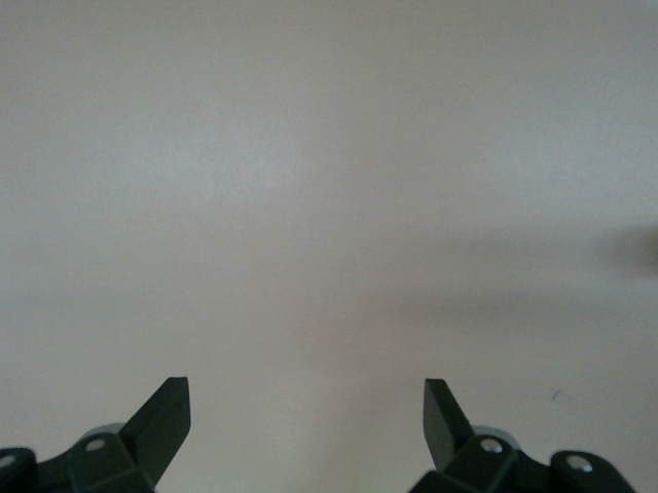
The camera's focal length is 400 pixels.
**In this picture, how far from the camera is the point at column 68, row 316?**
That's 64.2 cm.

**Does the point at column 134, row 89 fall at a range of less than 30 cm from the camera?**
No.

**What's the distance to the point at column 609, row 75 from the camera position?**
It's roughly 55.9 cm from the lens.

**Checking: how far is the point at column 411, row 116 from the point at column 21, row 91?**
It comes to 58.7 cm.

